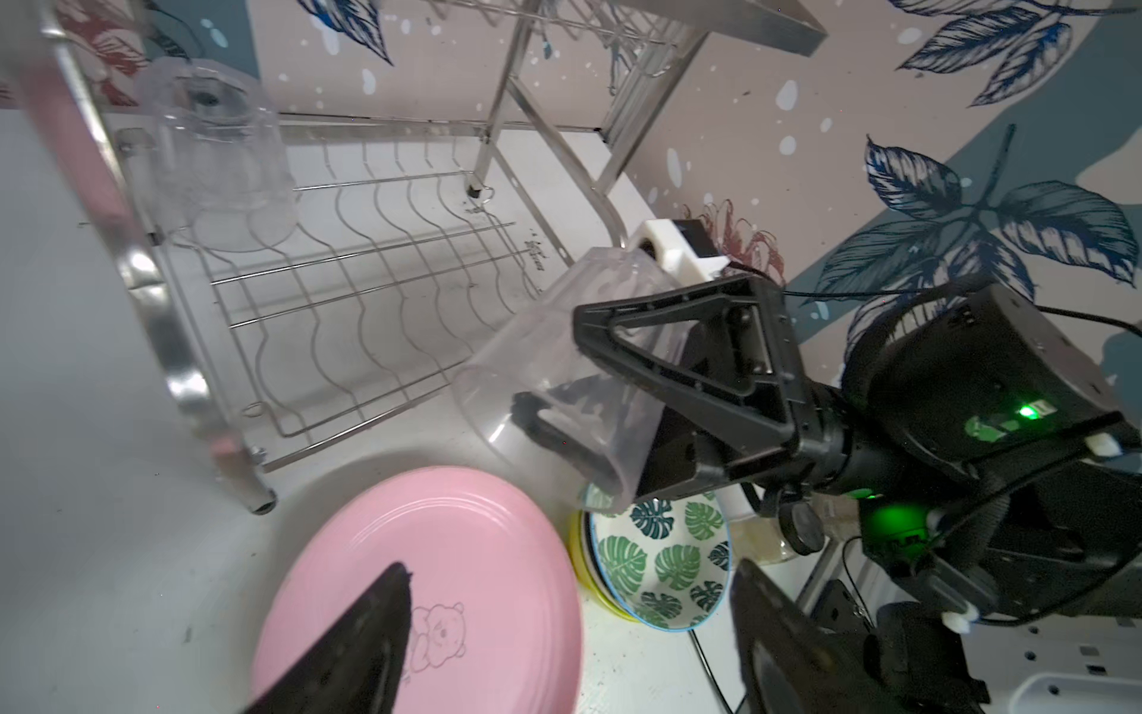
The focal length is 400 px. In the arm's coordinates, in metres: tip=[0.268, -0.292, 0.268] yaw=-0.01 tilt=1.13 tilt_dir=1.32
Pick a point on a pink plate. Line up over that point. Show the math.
Pink plate: pixel (493, 655)
Going straight down, the gripper lands at: (402, 629)
Gap right in the picture ≈ 0.061 m
Gap up in the picture ≈ -0.015 m
Picture right, in the arm's axes = (cos(yaw), sin(yaw)) = (cos(-0.01), sin(-0.01)) = (1.000, -0.010)
Picture up, in the arm's axes = (-sin(yaw), cos(yaw)) = (0.010, 1.000)
Move = gap right * picture right + gap up * picture up = 0.061 * (1.000, -0.010) + (-0.015) * (0.010, 1.000) = (0.061, -0.016) m
Goal = tip + move = (0.268, -0.292) + (0.061, -0.016) = (0.329, -0.308) m
Distance to move = sqrt(0.061^2 + (-0.016)^2) = 0.063 m
Already lined up (within 0.02 m)? 0.063 >= 0.02, so no
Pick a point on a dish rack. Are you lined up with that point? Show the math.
Dish rack: pixel (311, 333)
Going straight down, the gripper lands at: (402, 629)
Gap right in the picture ≈ -0.118 m
Gap up in the picture ≈ 0.198 m
Picture right, in the arm's axes = (cos(yaw), sin(yaw)) = (cos(-0.01), sin(-0.01)) = (1.000, -0.010)
Picture up, in the arm's axes = (-sin(yaw), cos(yaw)) = (0.010, 1.000)
Move = gap right * picture right + gap up * picture up = -0.118 * (1.000, -0.010) + 0.198 * (0.010, 1.000) = (-0.116, 0.199) m
Goal = tip + move = (0.268, -0.292) + (-0.116, 0.199) = (0.152, -0.093) m
Distance to move = sqrt((-0.116)^2 + 0.199^2) = 0.230 m
Lined up (within 0.02 m)? 0.230 >= 0.02, so no
